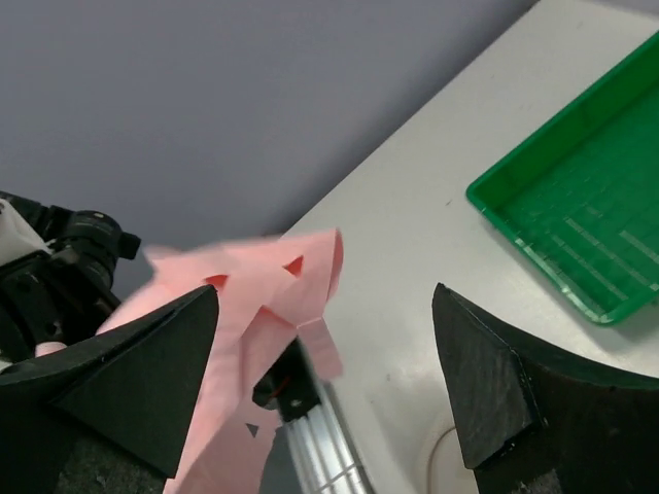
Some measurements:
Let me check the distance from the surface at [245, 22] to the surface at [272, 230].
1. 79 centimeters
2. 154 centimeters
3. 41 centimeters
3. 41 centimeters
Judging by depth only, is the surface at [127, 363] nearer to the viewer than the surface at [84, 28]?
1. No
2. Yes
2. Yes
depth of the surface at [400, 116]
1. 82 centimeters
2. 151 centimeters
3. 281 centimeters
1. 82 centimeters
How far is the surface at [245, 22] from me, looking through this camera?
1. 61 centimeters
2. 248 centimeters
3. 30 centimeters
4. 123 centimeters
1. 61 centimeters
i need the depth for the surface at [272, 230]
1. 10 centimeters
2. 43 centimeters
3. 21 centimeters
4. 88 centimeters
4. 88 centimeters
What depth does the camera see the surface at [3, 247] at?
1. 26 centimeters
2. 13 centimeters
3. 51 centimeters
1. 26 centimeters
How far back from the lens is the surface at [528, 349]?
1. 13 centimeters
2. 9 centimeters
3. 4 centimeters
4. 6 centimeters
2. 9 centimeters
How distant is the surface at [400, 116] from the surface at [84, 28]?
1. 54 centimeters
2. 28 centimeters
1. 54 centimeters
